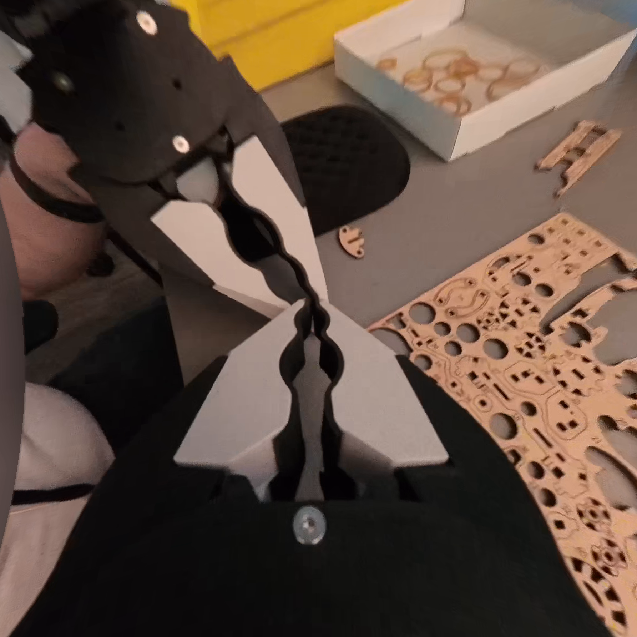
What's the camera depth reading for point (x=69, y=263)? 25.7 centimetres.
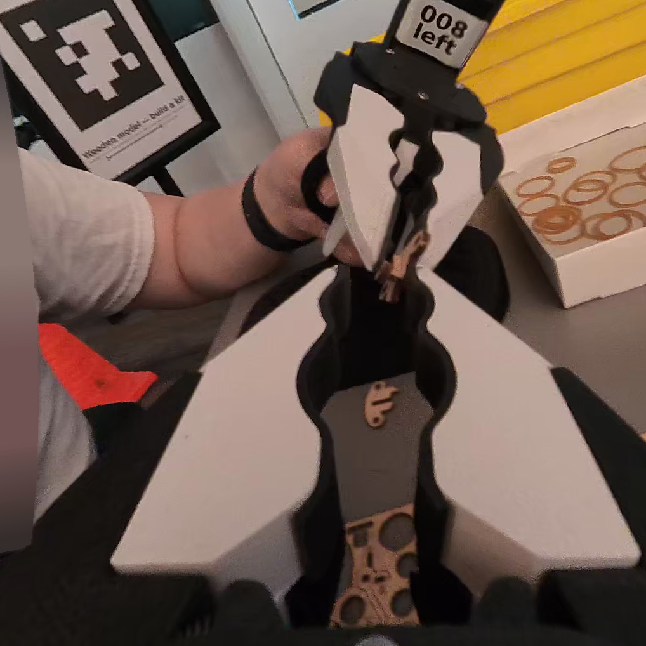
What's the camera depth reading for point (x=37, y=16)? 68.7 centimetres.
